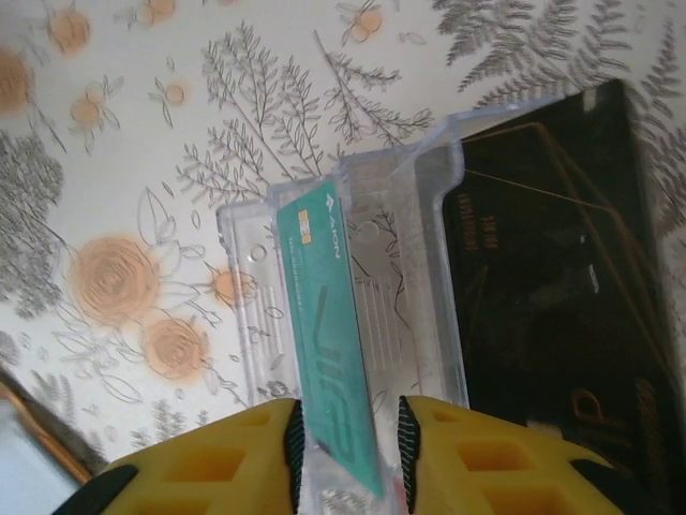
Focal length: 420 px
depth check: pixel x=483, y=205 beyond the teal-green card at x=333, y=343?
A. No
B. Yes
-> A. No
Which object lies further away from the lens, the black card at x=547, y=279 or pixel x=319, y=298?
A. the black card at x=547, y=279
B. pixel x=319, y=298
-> B. pixel x=319, y=298
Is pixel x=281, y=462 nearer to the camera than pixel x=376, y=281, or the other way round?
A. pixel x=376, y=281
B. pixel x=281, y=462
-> B. pixel x=281, y=462
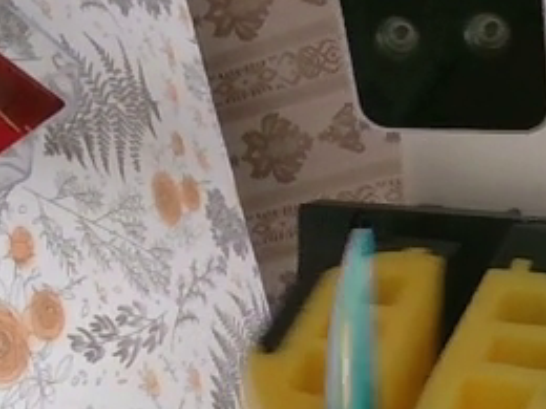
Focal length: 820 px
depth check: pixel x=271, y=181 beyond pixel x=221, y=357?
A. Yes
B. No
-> A. Yes
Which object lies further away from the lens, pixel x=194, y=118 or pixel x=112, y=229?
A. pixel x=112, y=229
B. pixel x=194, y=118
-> B. pixel x=194, y=118
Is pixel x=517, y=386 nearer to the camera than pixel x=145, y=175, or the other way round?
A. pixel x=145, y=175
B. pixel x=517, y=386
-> B. pixel x=517, y=386
